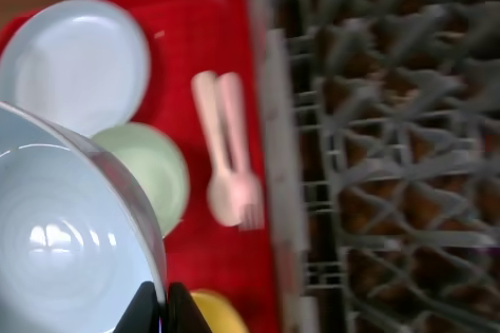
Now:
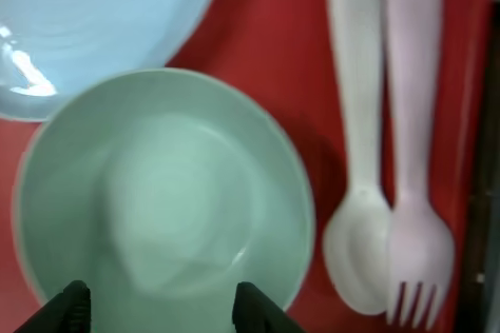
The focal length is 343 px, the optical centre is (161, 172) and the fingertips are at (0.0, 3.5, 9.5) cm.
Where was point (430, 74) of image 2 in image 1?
[241, 115]
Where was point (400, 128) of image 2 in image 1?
[233, 138]
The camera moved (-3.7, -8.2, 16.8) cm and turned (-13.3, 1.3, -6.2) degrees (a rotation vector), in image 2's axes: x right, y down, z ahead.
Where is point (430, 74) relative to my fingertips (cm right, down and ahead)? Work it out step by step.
Same point in image 1: (241, 115)
Lens distortion: small
With the camera's turn undone = (241, 115) rotated by (13.3, -1.3, 6.2) degrees = (248, 38)
Parallax in x = 248 - 430 = -182 px
Pixels from centre = 248 - 161 = 87 px
Depth = (focal length × move right - pixels from centre × move ahead) / parallax = (343 × (-3.7) - 87 × 16.8) / (-182) = (-1269.1 - 1461.6) / (-182) = -2730.7 / (-182) = 15.0 cm
Right of the camera ≈ 12.0 cm
Down from the camera ≈ -4.3 cm
From the fingertips = (right, down, depth) - fingertips = (12.0, -4.3, 15.0) - (0.0, 3.5, 9.5) = (12.0, -7.8, 5.5) cm
Between the fingers? no
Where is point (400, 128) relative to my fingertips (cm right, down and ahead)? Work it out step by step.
Same point in image 1: (233, 138)
Lens distortion: small
With the camera's turn undone = (233, 138) rotated by (13.3, -1.3, 6.2) degrees = (236, 63)
Parallax in x = 236 - 400 = -164 px
Pixels from centre = 236 - 161 = 75 px
Depth = (focal length × move right - pixels from centre × move ahead) / parallax = (343 × (-3.7) - 75 × 16.8) / (-164) = (-1269.1 - 1260) / (-164) = -2529.1 / (-164) = 15.4 cm
Right of the camera ≈ 10.9 cm
Down from the camera ≈ -2.0 cm
From the fingertips = (right, down, depth) - fingertips = (10.9, -2.0, 15.4) - (0.0, 3.5, 9.5) = (10.9, -5.5, 5.9) cm
Between the fingers? no
